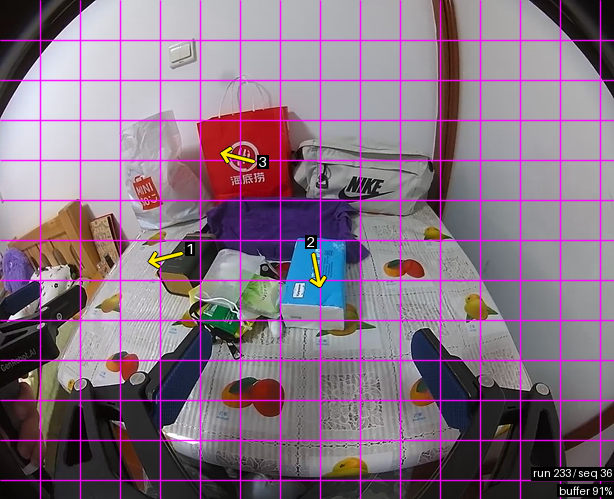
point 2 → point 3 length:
0.460m.
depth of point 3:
0.551m.
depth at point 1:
0.494m.
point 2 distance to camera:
0.336m.
